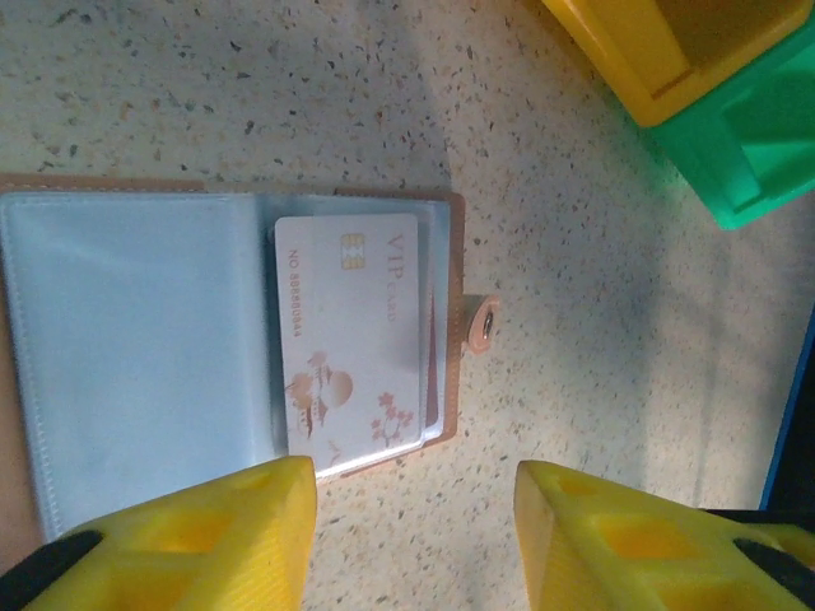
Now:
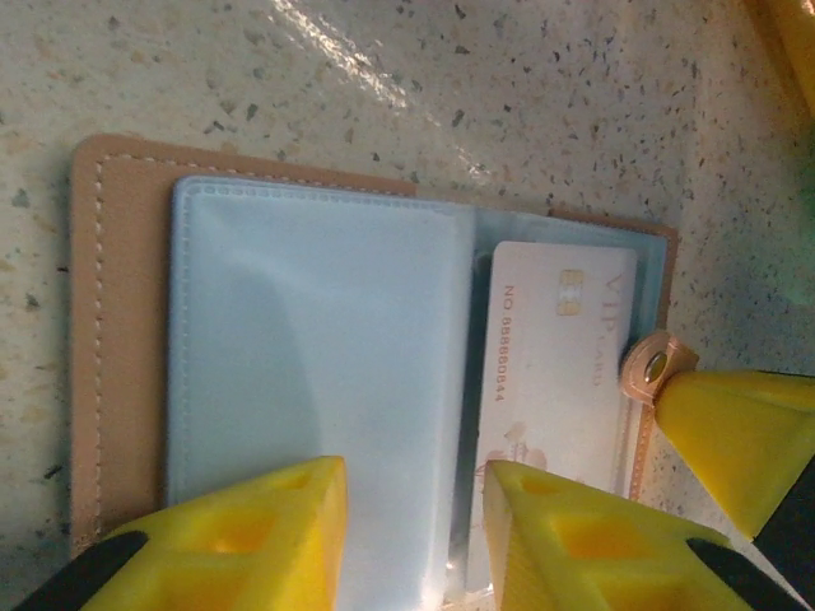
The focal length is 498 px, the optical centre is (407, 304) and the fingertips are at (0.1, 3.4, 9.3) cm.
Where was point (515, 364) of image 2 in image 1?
[308, 308]
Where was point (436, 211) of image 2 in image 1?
[219, 201]
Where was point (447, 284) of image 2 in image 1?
[238, 255]
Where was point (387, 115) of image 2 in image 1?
[187, 135]
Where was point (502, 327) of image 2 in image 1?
[291, 281]
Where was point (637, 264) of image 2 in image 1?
[418, 224]
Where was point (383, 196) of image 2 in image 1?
[174, 193]
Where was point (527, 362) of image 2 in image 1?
[320, 306]
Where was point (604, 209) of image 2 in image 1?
[399, 176]
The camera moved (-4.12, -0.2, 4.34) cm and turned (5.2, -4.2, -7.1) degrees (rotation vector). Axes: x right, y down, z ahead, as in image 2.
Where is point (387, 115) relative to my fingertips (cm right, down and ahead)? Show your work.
Same point in image 1: (187, 135)
Lens distortion: small
Without the rotation = (187, 135) rotated by (-5.2, 4.2, 7.1) degrees = (253, 166)
Parallax in x = 253 - 387 = -134 px
Pixels from centre = 253 - 407 = -154 px
Depth = (focal length * move right - pixels from centre * move ahead) / parallax = (498 * (-4.12) - (-154) * 4.34) / (-134) = (-2051.76 - (-668.36)) / (-134) = -1383.4 / (-134) = 10.3 cm
Right of the camera = (x - centre x) * depth / focal length = (387 - 407) * 10.3 / 498 = -0.4 cm
Down from the camera = (y - centre y) * depth / focal length = (115 - 304) * 10.3 / 498 = -3.9 cm
Offset = (right, down, depth) - fingertips = (-0.4, -3.9, 10.3) - (0.1, 3.4, 9.3) = (-0.5, -7.3, 1.0) cm
Would the fingertips close on that exact spot? no
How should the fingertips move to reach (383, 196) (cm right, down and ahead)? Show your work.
Same point in image 1: (174, 193)
Lens distortion: small
Without the rotation = (174, 193) rotated by (-5.2, 4.2, 7.1) degrees = (233, 218)
Parallax in x = 233 - 383 = -150 px
Pixels from centre = 233 - 407 = -174 px
Depth = (focal length * move right - pixels from centre * move ahead) / parallax = (498 * (-4.12) - (-174) * 4.34) / (-150) = (-2051.76 - (-755.16)) / (-150) = -1296.6 / (-150) = 8.6 cm
Right of the camera = (x - centre x) * depth / focal length = (383 - 407) * 8.6 / 498 = -0.4 cm
Down from the camera = (y - centre y) * depth / focal length = (196 - 304) * 8.6 / 498 = -1.9 cm
Offset = (right, down, depth) - fingertips = (-0.4, -1.9, 8.6) - (0.1, 3.4, 9.3) = (-0.5, -5.3, -0.7) cm
Would the fingertips close on that exact spot? no
